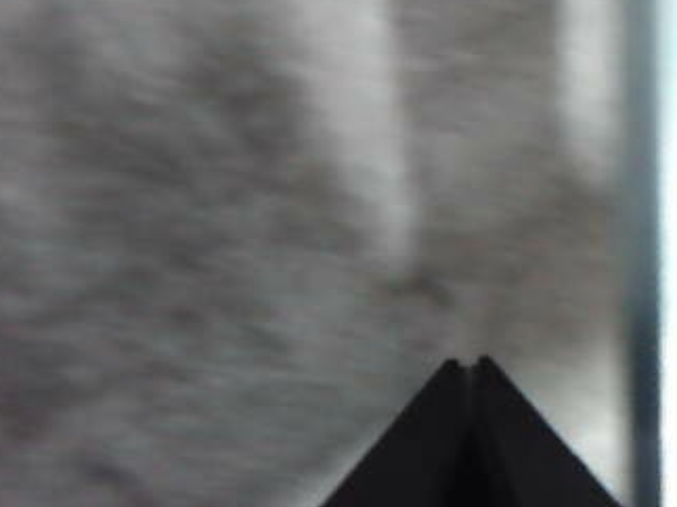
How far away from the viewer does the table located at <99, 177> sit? 10.0 cm, roughly.
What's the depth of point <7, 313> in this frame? I'd estimate 9.7 cm.
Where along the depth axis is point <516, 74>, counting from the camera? Roughly 13.3 cm from the viewpoint.
